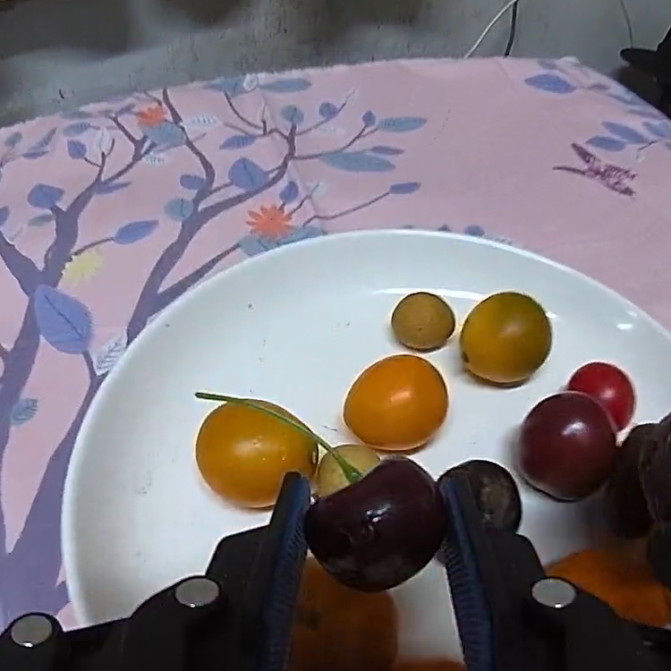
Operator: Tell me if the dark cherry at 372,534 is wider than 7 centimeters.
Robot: No.
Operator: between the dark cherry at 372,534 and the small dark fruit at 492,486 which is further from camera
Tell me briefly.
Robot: The more distant is the small dark fruit.
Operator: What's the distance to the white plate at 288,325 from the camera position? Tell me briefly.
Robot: Its depth is about 23 centimeters.
